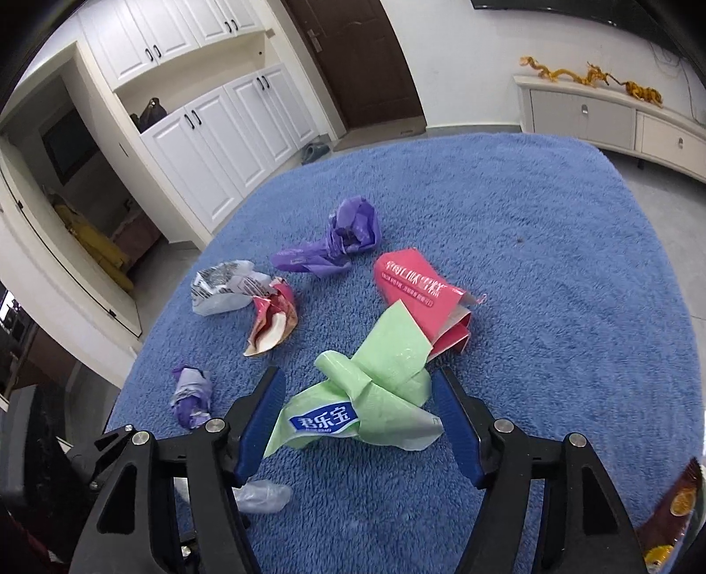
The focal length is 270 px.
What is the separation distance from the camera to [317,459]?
13.2cm

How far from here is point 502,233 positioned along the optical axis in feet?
0.603

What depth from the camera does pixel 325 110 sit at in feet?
6.564

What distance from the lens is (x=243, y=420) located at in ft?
0.251

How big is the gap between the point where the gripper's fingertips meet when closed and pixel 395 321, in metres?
0.032

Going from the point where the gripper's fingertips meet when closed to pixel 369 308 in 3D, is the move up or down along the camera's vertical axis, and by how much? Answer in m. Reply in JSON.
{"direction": "up", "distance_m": 0.031}

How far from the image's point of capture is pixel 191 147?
127.1 cm

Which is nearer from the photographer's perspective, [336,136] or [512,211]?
[512,211]

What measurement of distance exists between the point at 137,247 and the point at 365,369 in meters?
3.435

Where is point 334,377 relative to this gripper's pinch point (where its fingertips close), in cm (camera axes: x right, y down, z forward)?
(-1.2, -0.2, -0.9)

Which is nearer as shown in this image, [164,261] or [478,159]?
[478,159]

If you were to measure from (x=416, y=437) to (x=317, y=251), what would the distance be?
0.493 feet

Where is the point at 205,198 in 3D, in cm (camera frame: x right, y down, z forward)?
(-98.2, -65.5, 146.1)

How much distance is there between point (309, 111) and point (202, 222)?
1.437 meters

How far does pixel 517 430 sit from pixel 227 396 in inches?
7.59

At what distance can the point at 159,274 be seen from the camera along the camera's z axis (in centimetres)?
190.7

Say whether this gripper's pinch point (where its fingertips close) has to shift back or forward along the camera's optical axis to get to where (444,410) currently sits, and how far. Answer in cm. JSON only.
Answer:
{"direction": "back", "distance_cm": 3.4}

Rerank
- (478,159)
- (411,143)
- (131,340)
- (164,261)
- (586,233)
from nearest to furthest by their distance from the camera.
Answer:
(586,233) → (478,159) → (411,143) → (131,340) → (164,261)

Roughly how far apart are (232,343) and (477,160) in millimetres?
317

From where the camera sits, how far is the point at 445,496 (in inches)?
3.89

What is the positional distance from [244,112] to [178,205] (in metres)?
0.854

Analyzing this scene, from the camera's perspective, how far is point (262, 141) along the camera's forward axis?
5.636 feet

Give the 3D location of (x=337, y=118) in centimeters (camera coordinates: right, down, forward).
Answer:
(-19.6, -171.3, 214.3)

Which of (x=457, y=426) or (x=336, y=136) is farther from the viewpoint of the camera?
(x=336, y=136)

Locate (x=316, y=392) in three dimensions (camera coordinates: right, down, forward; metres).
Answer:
(-0.020, 0.043, 0.121)

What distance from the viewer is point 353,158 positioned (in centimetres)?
37.8

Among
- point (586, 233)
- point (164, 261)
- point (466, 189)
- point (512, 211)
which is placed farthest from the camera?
point (164, 261)
